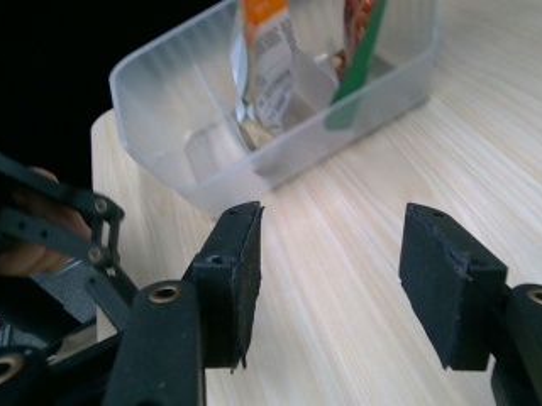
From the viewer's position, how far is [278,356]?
0.221m

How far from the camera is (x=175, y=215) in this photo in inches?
12.86

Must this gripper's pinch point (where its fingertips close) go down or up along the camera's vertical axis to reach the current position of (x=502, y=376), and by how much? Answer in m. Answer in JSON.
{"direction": "down", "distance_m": 0.025}

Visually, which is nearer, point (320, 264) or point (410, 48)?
point (320, 264)

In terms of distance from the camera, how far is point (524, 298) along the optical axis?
0.063 m

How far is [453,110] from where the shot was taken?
11.00 inches

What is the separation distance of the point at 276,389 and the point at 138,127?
0.214m

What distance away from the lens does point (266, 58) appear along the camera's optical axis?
266 mm

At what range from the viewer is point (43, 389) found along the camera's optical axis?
5.9 centimetres

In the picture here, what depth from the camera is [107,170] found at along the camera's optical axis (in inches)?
15.91

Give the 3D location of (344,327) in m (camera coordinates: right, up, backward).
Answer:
(0.044, -0.074, -0.216)

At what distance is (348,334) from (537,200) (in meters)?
0.142

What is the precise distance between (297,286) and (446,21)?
0.299m

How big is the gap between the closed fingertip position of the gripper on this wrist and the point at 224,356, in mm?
51

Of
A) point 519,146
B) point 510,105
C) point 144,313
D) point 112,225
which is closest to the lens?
point 144,313

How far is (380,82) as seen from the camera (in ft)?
0.831

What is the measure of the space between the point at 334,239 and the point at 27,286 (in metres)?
0.447

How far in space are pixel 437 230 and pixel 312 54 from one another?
1.078 feet

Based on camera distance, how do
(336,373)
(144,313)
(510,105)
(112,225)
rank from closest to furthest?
1. (144,313)
2. (112,225)
3. (336,373)
4. (510,105)

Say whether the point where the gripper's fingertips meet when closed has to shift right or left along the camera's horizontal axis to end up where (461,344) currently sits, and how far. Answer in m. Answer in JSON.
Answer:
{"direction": "right", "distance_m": 0.022}

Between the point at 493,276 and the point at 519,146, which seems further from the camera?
the point at 519,146

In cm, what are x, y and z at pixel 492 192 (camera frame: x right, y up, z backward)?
(14.4, 0.7, -22.9)

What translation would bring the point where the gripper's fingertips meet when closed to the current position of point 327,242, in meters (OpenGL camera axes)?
(0.023, -0.021, -0.143)

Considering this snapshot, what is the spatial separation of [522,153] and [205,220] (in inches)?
9.45

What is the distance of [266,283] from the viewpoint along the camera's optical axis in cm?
25.4

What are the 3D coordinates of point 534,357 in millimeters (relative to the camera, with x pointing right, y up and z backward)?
(40, -23, -53)

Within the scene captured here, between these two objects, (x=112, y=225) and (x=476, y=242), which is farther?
(x=112, y=225)
